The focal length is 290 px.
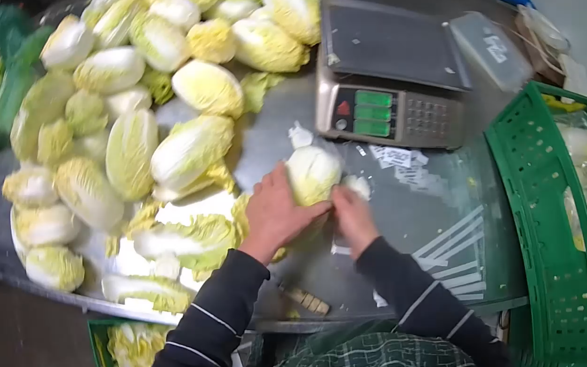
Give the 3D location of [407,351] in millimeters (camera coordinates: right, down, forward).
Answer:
(113, 165, 236)

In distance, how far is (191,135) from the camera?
48.4cm

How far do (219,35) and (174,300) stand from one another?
508mm

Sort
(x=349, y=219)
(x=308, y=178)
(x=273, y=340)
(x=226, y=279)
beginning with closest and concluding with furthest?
(x=226, y=279), (x=349, y=219), (x=308, y=178), (x=273, y=340)

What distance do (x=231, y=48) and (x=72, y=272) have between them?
55.6cm

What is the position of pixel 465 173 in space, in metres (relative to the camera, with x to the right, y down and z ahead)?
(0.399, -0.029, 0.588)

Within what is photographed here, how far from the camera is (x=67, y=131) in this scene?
1.454 ft

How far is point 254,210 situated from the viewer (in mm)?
412

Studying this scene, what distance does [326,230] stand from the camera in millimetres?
531

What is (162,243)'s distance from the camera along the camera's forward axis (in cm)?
50.3

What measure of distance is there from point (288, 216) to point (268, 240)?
0.04m

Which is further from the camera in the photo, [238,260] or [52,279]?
[52,279]

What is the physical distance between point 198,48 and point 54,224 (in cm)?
47.6

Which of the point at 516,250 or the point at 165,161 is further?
the point at 516,250

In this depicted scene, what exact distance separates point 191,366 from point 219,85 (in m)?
0.47

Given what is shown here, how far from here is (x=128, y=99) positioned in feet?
1.74

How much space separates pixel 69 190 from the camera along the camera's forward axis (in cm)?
42.3

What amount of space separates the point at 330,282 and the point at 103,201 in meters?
0.46

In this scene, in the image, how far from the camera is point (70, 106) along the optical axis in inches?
18.01

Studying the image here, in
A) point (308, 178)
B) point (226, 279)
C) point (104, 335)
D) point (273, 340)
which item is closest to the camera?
point (226, 279)

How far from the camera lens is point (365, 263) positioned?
390 mm

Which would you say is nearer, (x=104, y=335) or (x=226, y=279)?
(x=226, y=279)

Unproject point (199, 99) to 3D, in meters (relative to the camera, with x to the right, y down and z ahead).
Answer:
(-0.180, -0.163, 0.521)
